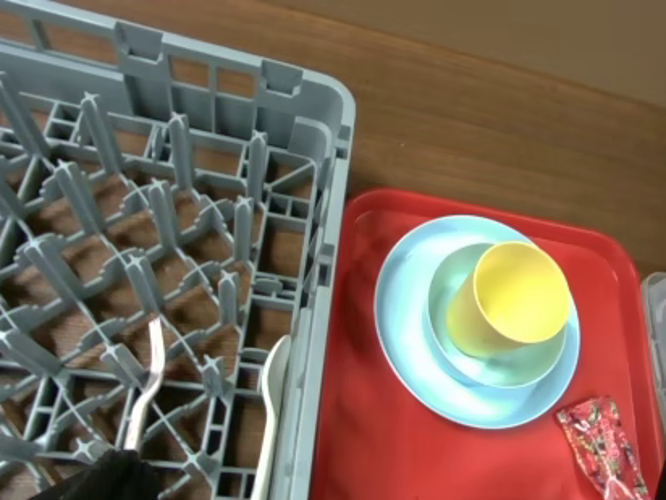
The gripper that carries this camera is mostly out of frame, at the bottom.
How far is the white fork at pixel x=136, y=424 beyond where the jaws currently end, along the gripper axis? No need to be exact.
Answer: Looks like 19 cm.
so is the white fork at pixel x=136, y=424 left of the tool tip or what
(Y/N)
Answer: Y
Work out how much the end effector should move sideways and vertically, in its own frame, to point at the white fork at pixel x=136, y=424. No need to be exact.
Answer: Go 17 cm left and 15 cm down.
